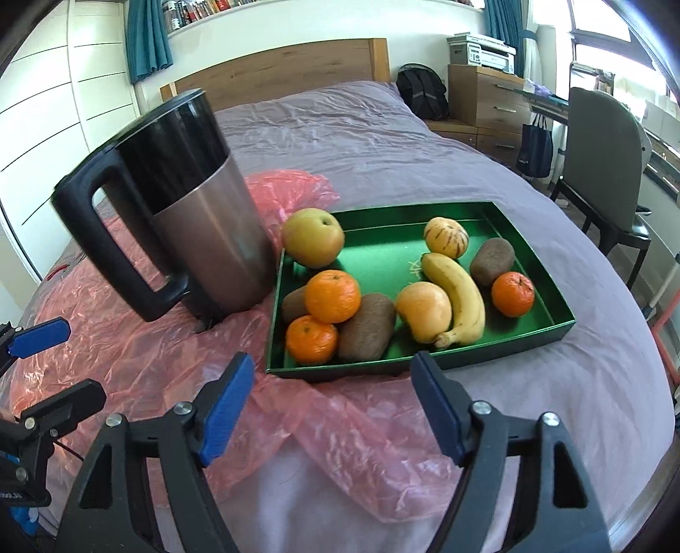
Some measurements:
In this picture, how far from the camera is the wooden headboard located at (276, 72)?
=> About 119.4 centimetres.
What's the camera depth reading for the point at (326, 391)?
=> About 19.0 centimetres.
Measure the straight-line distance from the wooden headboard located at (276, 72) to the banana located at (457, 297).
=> About 171.2 centimetres.
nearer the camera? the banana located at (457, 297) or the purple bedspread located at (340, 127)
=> The banana.
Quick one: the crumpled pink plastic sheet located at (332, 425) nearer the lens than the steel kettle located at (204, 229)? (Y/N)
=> Y.
